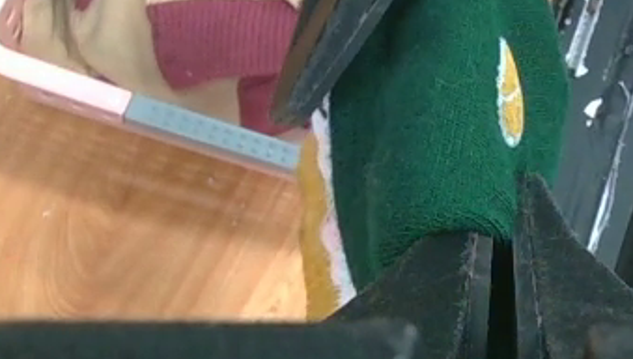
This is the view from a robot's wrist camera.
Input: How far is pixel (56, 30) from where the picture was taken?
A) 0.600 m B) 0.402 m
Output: B) 0.402 m
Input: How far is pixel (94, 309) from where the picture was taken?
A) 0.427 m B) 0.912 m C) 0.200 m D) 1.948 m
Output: A) 0.427 m
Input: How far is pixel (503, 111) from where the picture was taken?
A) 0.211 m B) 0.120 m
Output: B) 0.120 m
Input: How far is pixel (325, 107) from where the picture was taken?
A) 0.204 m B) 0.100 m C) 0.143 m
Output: C) 0.143 m
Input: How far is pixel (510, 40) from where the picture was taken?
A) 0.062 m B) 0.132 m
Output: B) 0.132 m
